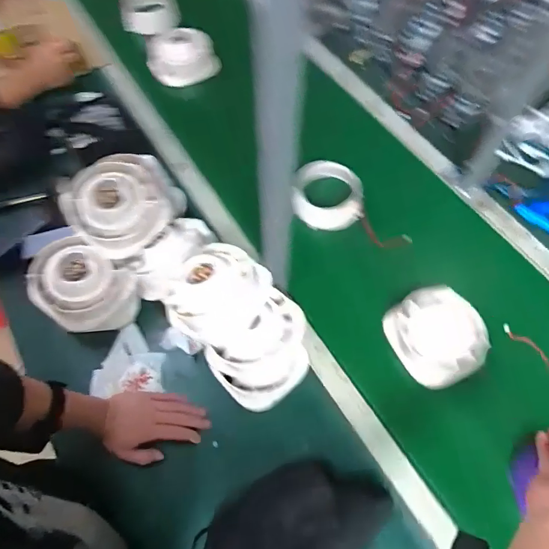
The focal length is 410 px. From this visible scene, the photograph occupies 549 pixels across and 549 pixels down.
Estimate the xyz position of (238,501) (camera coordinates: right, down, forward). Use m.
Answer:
(-0.049, 0.307, 0.560)

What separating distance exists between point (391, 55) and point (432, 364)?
0.677 meters

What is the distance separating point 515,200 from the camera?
77.6cm

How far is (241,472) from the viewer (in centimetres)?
58.4

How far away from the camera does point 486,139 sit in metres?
0.788

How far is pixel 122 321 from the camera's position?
0.683 meters

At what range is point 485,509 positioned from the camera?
0.669 metres

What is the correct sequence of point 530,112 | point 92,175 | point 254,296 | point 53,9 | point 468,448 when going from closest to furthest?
point 254,296, point 92,175, point 468,448, point 530,112, point 53,9

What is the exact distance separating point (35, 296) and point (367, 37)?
0.859 m

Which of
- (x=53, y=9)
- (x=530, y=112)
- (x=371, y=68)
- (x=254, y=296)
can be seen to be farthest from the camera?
(x=53, y=9)

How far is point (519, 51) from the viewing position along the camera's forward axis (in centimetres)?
78.6

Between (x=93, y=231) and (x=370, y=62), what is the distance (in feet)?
2.384

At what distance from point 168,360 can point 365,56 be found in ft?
2.605

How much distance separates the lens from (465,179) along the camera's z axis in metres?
0.802

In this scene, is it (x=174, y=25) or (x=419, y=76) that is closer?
(x=419, y=76)

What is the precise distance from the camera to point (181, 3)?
1.435m

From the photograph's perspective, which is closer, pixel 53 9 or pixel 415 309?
pixel 415 309

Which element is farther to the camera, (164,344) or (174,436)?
(164,344)

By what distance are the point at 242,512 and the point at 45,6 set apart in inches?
50.98

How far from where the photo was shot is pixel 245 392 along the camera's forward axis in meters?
0.613

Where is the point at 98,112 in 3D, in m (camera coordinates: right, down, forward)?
(-0.352, -0.324, 0.823)

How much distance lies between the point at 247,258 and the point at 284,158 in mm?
483

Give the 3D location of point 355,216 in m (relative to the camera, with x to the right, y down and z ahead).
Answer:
(0.149, -0.107, 0.761)
